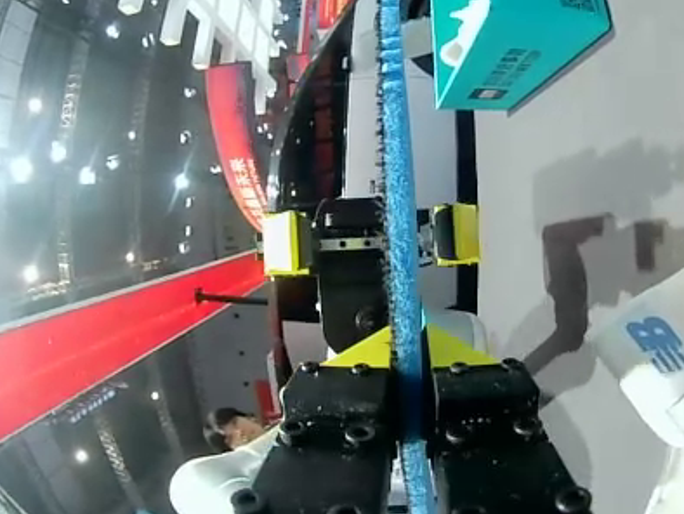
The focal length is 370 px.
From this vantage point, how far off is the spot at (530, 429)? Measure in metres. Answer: 0.070 m.
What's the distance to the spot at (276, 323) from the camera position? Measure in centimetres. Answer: 283.0 cm.
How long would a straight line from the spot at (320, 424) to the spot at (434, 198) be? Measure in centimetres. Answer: 252.6 cm.
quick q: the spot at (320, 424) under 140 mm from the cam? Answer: Yes.
